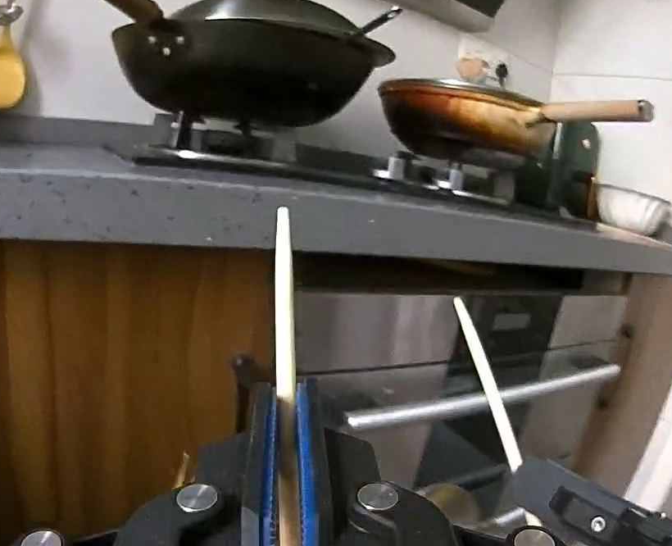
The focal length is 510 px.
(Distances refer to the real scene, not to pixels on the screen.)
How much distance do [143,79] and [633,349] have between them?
2.896ft

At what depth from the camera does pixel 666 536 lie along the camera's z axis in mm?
106

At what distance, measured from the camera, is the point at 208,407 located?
1.315ft

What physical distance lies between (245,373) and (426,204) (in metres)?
0.213

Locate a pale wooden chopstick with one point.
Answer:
(283, 299)

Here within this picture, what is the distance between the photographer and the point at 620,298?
70.8cm

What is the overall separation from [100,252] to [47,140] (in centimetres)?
55.4

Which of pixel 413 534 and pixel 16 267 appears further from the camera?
pixel 16 267

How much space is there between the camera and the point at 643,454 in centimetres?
103.1

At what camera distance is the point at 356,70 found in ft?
1.948

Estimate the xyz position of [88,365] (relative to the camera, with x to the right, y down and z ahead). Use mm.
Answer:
(-183, 69, 340)

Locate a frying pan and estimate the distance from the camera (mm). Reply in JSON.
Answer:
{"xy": [470, 115], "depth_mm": 712}

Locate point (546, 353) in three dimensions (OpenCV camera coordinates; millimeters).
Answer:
(284, 107, 633)

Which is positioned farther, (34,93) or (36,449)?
(34,93)

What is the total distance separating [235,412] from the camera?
1.328ft

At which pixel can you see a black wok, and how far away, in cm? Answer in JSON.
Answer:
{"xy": [248, 61], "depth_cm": 51.0}

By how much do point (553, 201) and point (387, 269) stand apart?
79.7 centimetres

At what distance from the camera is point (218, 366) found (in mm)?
396

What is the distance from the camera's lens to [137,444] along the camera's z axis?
0.377 m

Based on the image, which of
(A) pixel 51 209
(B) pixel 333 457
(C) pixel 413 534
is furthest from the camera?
(A) pixel 51 209
